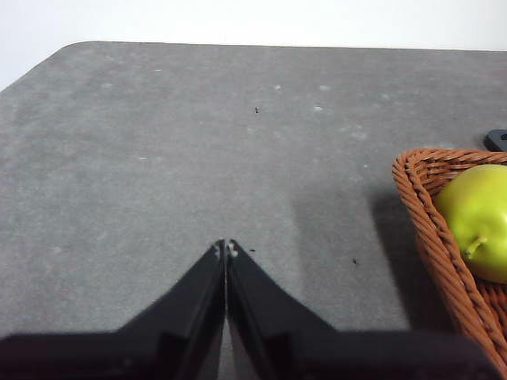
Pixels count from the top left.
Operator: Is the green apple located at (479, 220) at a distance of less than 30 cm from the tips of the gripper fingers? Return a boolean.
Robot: True
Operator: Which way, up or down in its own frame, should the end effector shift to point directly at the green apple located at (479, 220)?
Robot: Down
